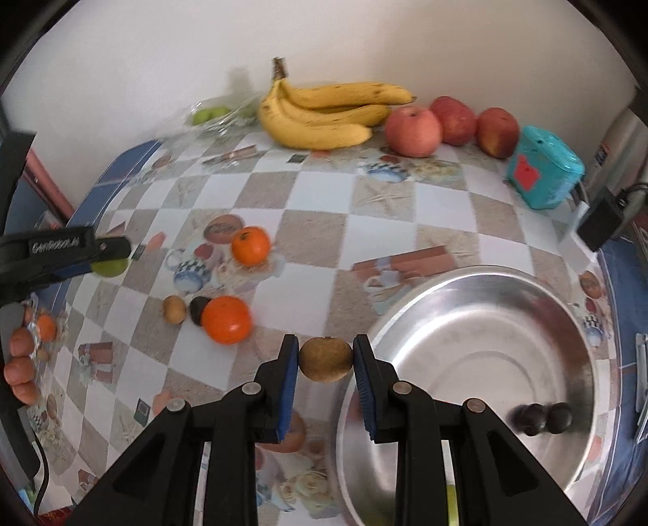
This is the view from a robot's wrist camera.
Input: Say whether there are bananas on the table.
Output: Yes, there is a bunch of bananas at the back of the table.
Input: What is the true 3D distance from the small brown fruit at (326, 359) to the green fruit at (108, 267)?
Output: 18.9 cm
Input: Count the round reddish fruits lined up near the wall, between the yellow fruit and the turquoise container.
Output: There are three of them.
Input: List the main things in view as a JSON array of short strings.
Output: ["bananas", "red apples", "orange fruits", "small brown round items", "dark oval fruits", "green fruits", "clear plastic container", "turquoise container", "metal bowl", "checkered tablecloth", "black gripper", "fingers of a hand"]
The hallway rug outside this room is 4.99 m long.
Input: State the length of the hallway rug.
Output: 4.99 m
